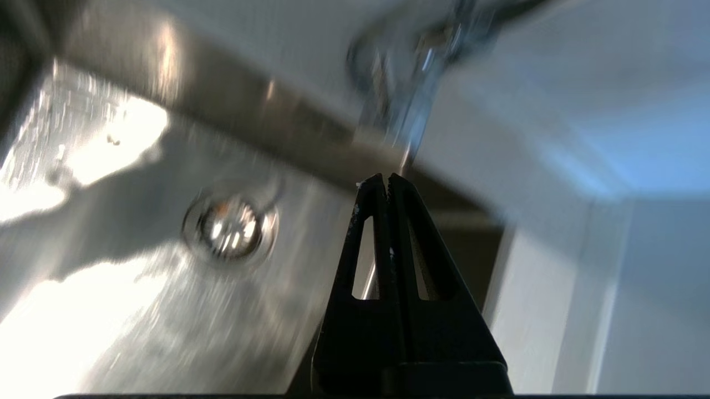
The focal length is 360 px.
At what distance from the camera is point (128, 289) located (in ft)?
1.348

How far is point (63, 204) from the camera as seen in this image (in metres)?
0.377

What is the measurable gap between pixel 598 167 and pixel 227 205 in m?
0.477

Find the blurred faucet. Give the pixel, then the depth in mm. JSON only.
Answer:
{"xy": [410, 83], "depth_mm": 227}

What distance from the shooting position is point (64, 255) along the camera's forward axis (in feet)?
1.237

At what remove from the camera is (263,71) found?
10.30 inches

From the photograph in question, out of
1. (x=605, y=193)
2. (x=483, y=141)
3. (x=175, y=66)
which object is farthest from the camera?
(x=605, y=193)

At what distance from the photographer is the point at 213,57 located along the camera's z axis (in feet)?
0.859

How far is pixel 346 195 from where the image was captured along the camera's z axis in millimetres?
560

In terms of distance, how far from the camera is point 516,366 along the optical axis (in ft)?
1.450

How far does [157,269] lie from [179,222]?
60 mm

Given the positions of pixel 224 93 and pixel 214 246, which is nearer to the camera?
pixel 224 93

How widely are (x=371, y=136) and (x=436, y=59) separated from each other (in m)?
0.061

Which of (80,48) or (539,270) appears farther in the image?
(539,270)

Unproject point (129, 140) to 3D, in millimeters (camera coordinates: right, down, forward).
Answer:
(-260, -74, 410)

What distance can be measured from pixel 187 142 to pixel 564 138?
0.444 meters

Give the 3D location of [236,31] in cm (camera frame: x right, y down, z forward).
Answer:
(-8.3, -11.8, 24.5)

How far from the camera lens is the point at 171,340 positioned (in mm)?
437
